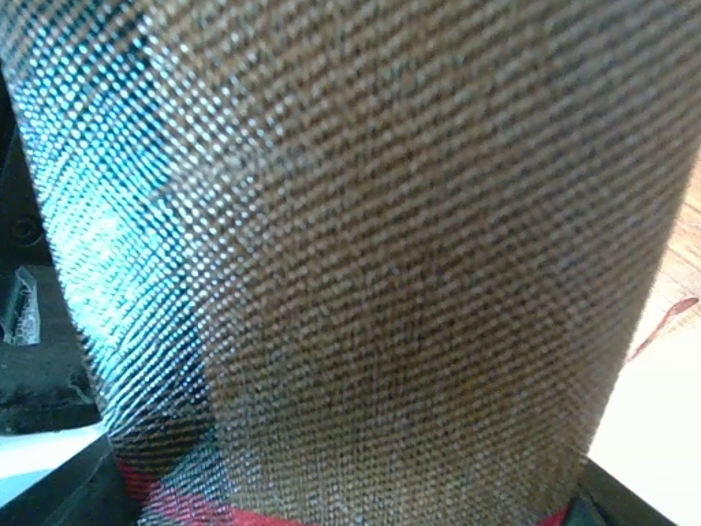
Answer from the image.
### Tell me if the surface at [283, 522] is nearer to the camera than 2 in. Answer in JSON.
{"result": false}

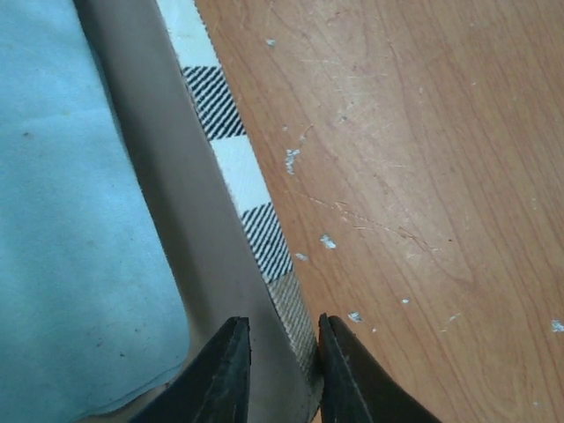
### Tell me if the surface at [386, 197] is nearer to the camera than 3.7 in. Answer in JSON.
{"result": false}

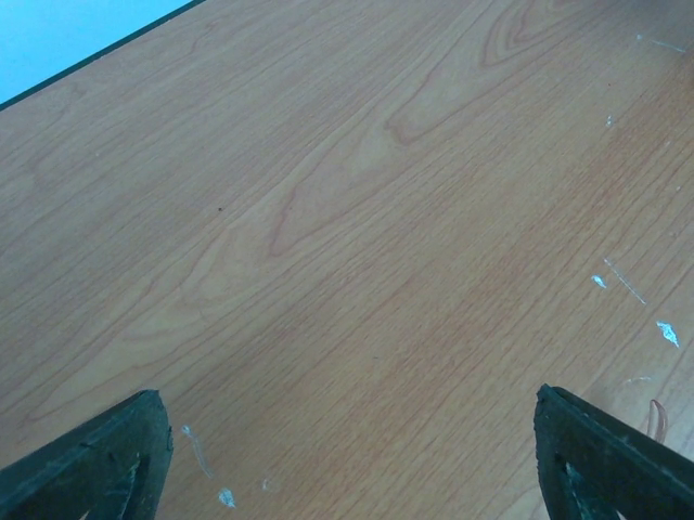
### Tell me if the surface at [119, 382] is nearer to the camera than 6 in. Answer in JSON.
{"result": false}

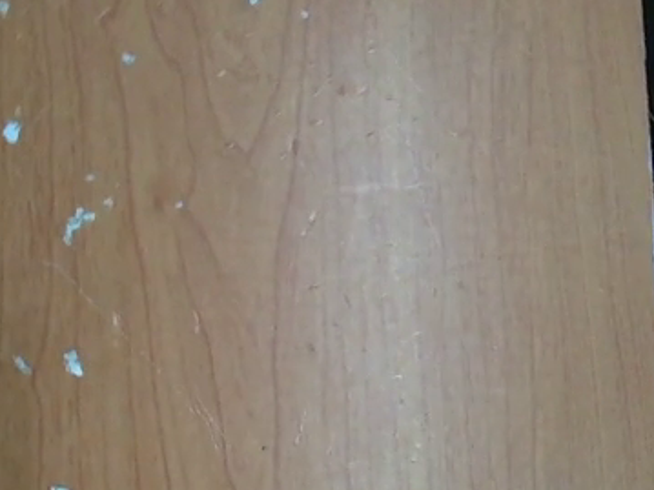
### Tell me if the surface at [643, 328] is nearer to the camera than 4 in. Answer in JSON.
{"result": false}

